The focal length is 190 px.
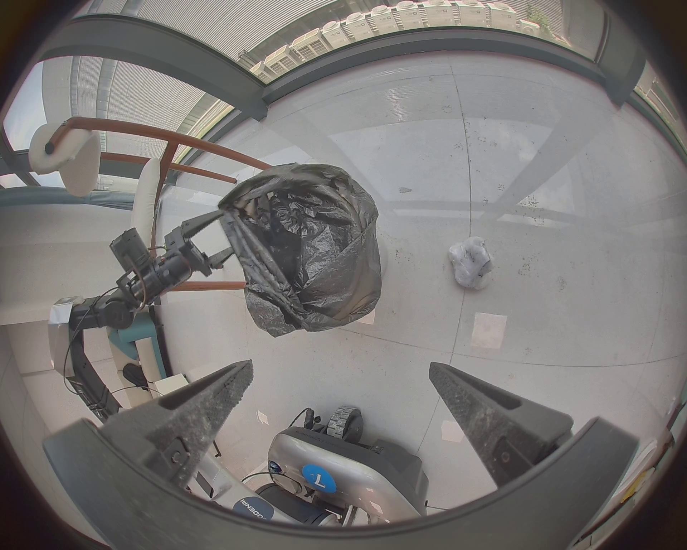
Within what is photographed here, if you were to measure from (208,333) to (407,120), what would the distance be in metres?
1.450

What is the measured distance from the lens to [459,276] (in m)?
0.361

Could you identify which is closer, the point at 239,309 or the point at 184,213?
the point at 239,309

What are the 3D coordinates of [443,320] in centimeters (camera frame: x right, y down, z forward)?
(24.4, 11.0, 41.0)

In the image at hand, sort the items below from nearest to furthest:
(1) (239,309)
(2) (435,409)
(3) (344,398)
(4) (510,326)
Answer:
(4) (510,326) → (2) (435,409) → (3) (344,398) → (1) (239,309)

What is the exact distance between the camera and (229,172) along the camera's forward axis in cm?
79.2

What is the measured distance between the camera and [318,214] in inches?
10.95

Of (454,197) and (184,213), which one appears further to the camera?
(184,213)

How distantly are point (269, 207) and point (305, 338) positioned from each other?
0.459 m

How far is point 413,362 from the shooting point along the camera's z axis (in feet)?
1.464

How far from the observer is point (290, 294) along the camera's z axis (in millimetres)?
260

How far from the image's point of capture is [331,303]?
0.253 m

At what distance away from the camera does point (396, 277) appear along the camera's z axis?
45.9 cm

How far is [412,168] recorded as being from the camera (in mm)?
418

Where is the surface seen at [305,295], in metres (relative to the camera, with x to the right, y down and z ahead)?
(-0.054, 0.030, 0.263)

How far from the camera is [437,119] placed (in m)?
0.370

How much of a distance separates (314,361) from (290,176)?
1.848 feet

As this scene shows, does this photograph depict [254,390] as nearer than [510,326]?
No

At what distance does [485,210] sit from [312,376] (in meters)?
0.721

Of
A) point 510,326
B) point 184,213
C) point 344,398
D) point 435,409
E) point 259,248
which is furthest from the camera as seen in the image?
point 184,213

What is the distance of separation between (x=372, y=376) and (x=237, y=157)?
0.767 m

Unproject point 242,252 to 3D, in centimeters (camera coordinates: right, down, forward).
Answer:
(-14.2, -3.2, 24.1)
